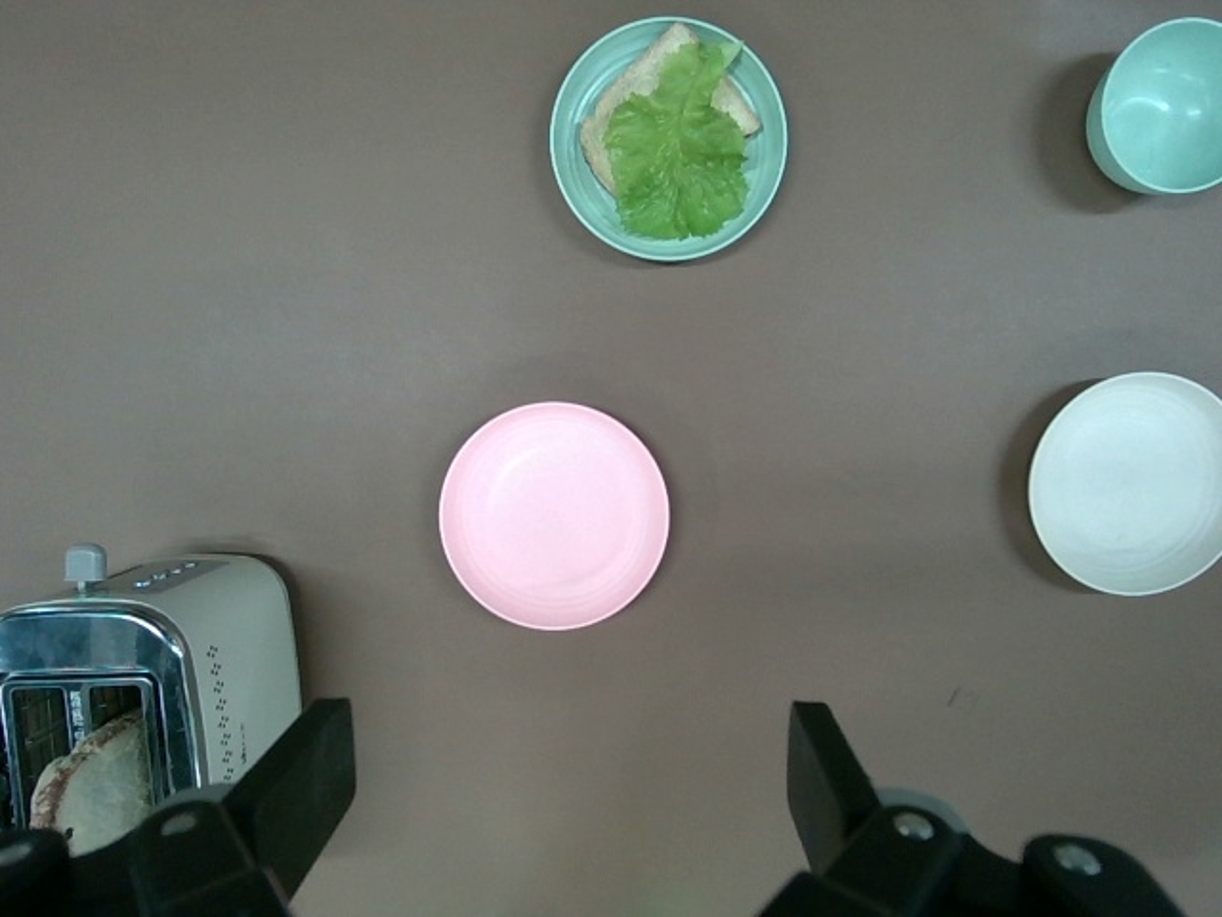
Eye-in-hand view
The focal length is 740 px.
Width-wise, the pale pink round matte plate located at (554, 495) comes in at 19.8 centimetres.
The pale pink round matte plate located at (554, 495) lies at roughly 65.5 centimetres from the camera.
